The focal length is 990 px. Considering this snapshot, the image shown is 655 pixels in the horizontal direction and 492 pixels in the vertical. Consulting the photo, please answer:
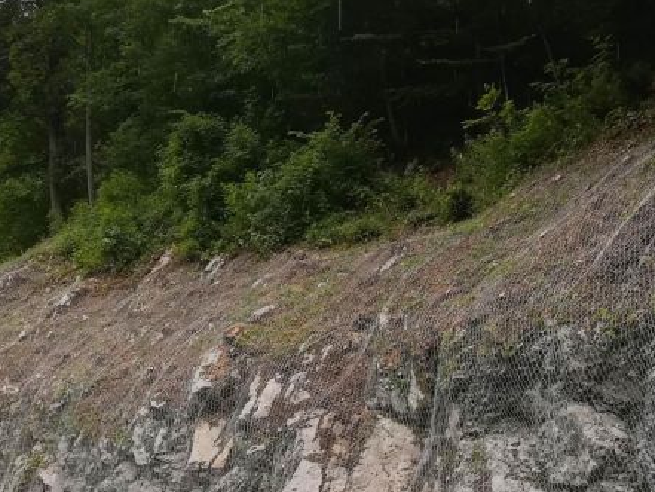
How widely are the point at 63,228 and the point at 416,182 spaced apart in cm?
1430

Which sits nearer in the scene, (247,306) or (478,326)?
(478,326)

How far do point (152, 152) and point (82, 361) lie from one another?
8945 millimetres

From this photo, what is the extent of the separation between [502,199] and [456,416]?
5.81 metres

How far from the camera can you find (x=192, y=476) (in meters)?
15.2

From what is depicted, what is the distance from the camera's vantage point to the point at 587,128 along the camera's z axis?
57.3ft

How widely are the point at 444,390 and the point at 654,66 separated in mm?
8980

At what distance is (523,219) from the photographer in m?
15.5

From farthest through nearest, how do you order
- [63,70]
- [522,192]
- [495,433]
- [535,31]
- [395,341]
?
[63,70] → [535,31] → [522,192] → [395,341] → [495,433]

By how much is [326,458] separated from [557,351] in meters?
3.67

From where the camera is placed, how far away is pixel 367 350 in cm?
1426

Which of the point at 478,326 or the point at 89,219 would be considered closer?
the point at 478,326

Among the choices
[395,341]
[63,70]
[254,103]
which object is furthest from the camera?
[63,70]

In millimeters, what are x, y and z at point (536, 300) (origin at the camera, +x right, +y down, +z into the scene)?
(2418, 663, 11988)

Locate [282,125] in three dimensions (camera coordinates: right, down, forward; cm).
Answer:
(-111, -285, 2412)

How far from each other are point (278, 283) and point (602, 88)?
6539 mm

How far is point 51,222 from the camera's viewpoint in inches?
1243

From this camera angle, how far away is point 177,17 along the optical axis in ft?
82.4

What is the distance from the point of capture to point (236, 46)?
2239cm

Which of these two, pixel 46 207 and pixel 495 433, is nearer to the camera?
pixel 495 433

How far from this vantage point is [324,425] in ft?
44.7

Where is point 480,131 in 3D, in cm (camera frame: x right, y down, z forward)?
(305, -229, 2103)

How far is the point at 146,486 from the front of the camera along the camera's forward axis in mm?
16264
